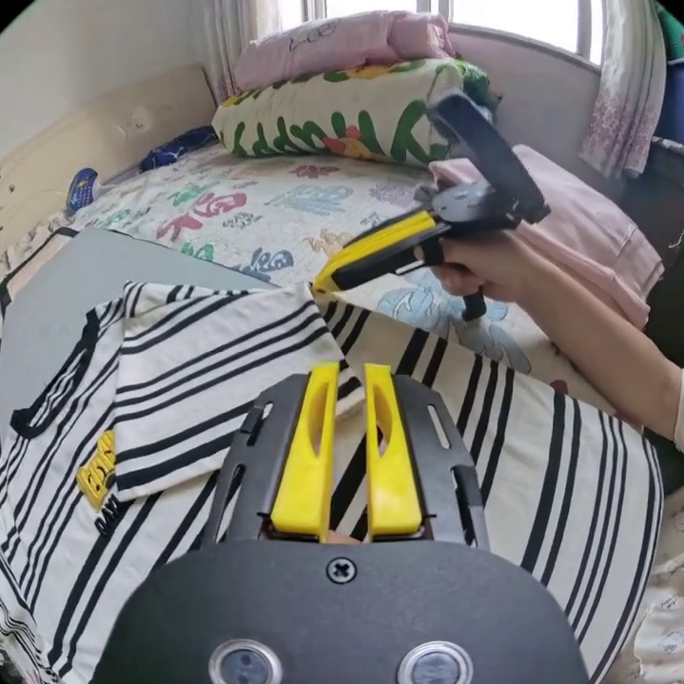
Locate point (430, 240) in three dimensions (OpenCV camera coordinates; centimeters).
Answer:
(6.1, -7.1, 17.3)

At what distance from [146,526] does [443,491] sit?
228mm

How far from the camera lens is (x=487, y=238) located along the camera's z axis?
0.181 metres

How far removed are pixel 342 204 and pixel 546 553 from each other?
0.575 meters

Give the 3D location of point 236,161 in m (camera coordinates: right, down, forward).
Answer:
(-0.409, -0.703, 0.860)

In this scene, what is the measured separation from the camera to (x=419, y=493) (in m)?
0.064

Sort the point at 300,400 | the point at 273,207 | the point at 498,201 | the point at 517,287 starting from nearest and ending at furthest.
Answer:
the point at 300,400
the point at 498,201
the point at 517,287
the point at 273,207

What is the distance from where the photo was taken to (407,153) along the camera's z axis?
601 millimetres

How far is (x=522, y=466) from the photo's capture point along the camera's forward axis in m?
0.164

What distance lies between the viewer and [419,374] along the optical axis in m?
0.222

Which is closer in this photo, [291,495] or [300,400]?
[291,495]

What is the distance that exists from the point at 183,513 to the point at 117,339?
0.241 metres

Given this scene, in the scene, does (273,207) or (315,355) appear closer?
(315,355)

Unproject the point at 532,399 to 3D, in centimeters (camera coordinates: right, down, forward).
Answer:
(17.1, 4.9, 20.0)

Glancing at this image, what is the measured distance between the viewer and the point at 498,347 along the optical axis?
0.838 feet

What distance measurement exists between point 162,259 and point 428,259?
429 mm

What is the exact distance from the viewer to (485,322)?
0.280m

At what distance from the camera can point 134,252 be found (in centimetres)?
42.7

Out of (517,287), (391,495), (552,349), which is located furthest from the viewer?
(552,349)

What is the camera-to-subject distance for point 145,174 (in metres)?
1.054

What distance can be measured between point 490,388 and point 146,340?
1.166 feet

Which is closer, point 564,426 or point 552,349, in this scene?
point 564,426

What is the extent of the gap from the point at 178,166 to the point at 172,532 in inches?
58.30
